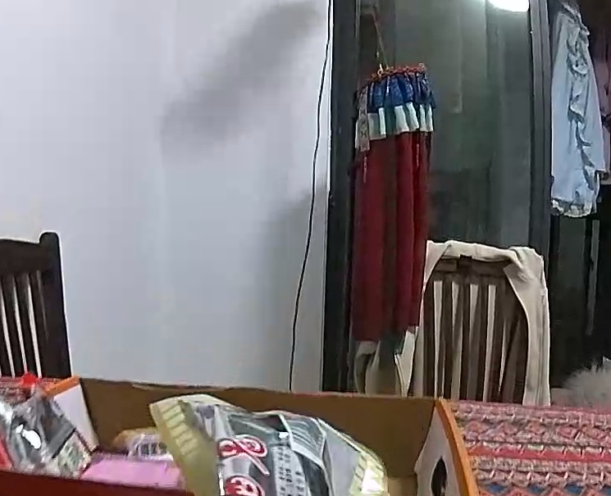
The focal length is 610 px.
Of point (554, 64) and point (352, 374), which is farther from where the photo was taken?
point (554, 64)

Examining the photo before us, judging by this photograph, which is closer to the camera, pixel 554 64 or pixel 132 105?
pixel 132 105

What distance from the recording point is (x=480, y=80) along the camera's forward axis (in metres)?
2.21

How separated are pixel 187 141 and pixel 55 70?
75.7 centimetres

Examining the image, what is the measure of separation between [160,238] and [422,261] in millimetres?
929

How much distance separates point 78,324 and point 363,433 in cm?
121.9

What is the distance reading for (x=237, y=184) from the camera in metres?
2.12

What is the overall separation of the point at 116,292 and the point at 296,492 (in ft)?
5.63

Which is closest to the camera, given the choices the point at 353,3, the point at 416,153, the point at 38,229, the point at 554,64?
the point at 38,229

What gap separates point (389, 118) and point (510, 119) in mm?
753

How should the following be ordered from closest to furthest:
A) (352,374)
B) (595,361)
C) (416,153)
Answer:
(416,153) → (352,374) → (595,361)

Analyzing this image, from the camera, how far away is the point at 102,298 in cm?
168.6

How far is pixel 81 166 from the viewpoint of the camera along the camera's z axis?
1.56 metres

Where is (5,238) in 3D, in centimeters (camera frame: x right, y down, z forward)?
(-62.1, -4.9, 117.7)

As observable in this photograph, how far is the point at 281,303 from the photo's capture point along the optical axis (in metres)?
2.10

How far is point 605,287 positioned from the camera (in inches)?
136.01

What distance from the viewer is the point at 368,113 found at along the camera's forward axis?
1706mm

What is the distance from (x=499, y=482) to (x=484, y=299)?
130.9 cm

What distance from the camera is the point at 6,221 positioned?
1.20 metres

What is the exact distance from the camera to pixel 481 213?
2190 mm

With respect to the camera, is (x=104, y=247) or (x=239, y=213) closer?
(x=104, y=247)

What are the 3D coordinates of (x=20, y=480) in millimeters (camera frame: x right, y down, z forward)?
(-157, 119, 290)

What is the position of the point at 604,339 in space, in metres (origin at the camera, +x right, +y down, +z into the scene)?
(1.864, 0.477, 3.463)
